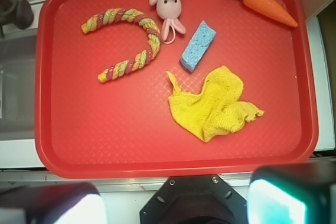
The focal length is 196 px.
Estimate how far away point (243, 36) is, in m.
0.295
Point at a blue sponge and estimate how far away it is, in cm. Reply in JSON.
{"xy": [198, 44], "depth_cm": 27.1}
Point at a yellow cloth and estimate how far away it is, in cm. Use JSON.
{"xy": [216, 103], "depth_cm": 27.6}
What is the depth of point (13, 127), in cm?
28.5
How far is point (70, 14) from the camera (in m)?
0.291
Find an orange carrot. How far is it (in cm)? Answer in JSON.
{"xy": [269, 6], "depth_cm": 27.6}
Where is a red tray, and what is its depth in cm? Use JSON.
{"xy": [118, 153], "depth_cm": 28.1}
